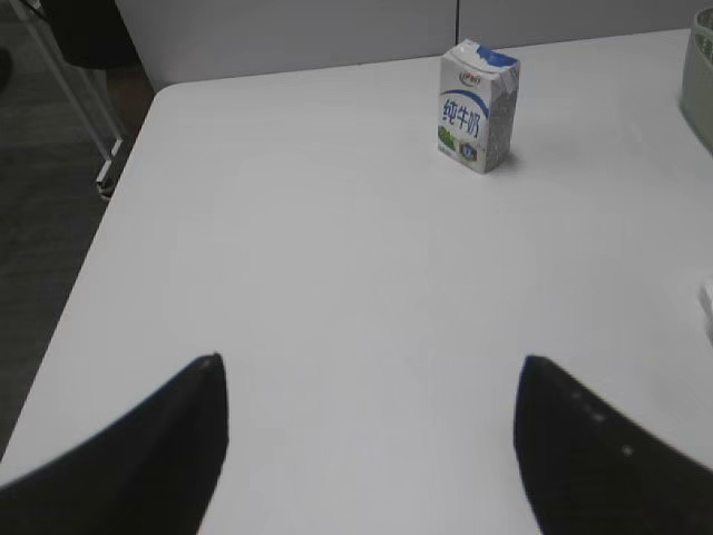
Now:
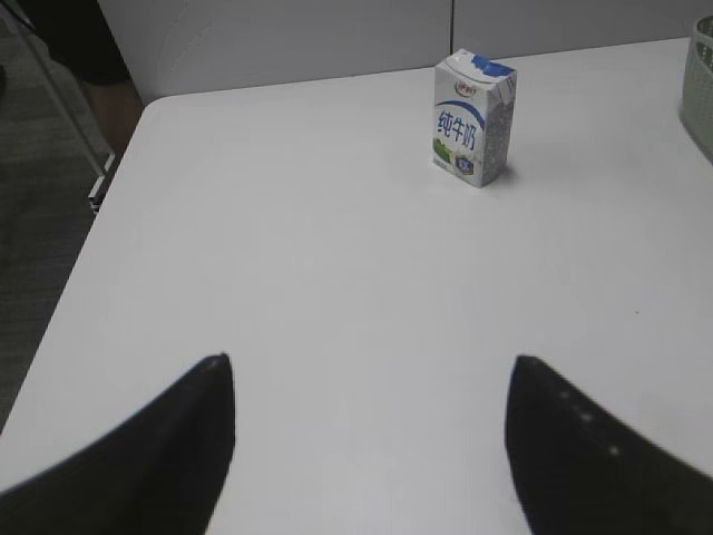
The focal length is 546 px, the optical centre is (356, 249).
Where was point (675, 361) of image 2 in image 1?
[667, 341]
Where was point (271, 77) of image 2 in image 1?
[280, 64]
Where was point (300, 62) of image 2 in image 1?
[308, 50]
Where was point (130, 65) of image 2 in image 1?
[143, 51]
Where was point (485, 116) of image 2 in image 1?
[488, 105]
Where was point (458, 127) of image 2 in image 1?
[462, 115]
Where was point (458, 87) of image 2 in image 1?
[463, 77]
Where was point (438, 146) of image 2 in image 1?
[443, 134]
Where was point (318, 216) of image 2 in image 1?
[326, 201]
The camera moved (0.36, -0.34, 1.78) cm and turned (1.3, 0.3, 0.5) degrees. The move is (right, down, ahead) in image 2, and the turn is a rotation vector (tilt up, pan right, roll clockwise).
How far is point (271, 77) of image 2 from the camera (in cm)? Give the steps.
In image 1: (280, 64)
Lens distortion: small
Without the rotation = (280, 64) rotated by (-1.3, -0.3, -0.5) degrees = (276, 78)
Disparity in x = 276 - 271 = 5 px, too small to triangulate
Depth ≈ 66.1 cm
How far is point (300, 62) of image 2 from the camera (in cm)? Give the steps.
In image 1: (308, 50)
Lens distortion: small
Without the rotation = (308, 50) rotated by (-1.3, -0.3, -0.5) degrees = (304, 64)
Disparity in x = 304 - 300 = 4 px, too small to triangulate
Depth ≈ 65.0 cm
